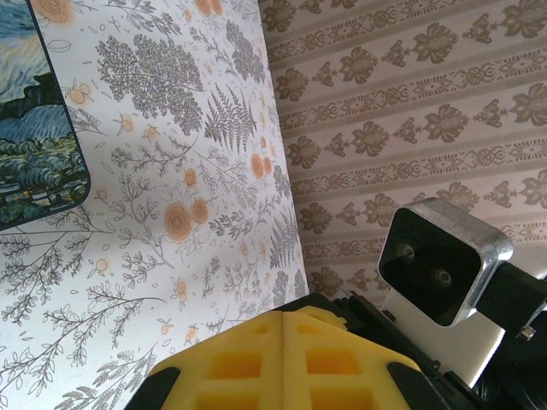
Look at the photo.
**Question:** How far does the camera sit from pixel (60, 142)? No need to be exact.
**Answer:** Pixel (60, 142) sits about 16 cm away.

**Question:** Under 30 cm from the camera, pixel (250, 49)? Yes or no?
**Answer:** No

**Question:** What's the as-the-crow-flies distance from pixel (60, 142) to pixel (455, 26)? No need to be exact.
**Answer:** They're about 64 cm apart.

